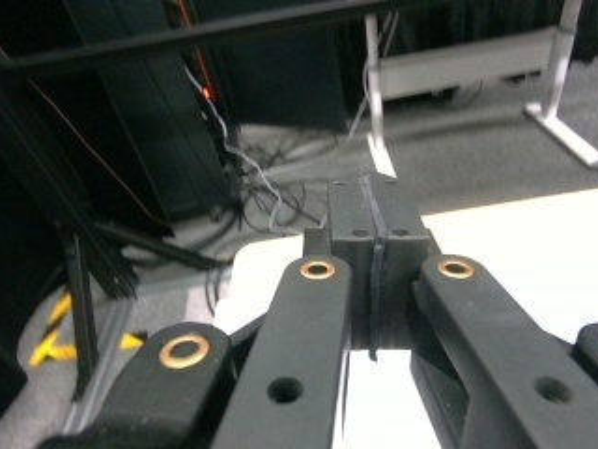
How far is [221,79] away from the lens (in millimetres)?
1916

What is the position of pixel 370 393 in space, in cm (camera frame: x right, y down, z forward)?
(5.5, 12.8, 30.4)

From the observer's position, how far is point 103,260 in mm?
1304

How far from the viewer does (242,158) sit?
1.775 metres

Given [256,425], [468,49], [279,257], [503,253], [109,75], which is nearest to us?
[256,425]

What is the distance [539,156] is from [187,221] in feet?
4.630

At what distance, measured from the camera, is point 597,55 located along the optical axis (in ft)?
6.462

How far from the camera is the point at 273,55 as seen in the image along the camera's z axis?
178.1 centimetres

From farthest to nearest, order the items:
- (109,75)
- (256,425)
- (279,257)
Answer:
1. (109,75)
2. (279,257)
3. (256,425)

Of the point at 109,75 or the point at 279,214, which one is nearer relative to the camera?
the point at 109,75

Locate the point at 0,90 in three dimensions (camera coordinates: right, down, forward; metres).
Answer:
(-0.699, -0.315, 1.012)

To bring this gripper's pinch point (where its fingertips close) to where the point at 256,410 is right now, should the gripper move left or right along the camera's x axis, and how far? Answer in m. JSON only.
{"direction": "left", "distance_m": 0.024}

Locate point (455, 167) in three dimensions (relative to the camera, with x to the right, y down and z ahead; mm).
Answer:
(634, -231, 1598)

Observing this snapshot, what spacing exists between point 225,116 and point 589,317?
185.7 cm

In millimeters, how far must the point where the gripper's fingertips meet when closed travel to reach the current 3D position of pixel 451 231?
348

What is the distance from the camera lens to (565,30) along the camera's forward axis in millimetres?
1447

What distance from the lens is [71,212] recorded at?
3.906 feet

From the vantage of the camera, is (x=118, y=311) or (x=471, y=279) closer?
(x=471, y=279)

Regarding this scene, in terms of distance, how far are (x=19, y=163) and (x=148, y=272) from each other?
20.85 inches

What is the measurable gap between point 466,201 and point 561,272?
1.148m

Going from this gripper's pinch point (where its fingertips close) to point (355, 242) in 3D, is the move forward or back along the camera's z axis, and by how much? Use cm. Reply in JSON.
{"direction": "back", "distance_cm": 2.4}

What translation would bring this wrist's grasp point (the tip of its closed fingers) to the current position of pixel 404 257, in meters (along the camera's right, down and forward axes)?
(0.003, 0.005, -0.026)

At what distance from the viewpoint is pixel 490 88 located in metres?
2.066

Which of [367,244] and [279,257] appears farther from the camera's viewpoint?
[279,257]

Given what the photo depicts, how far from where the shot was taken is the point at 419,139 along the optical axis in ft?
5.946

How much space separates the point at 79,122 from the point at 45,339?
682 mm
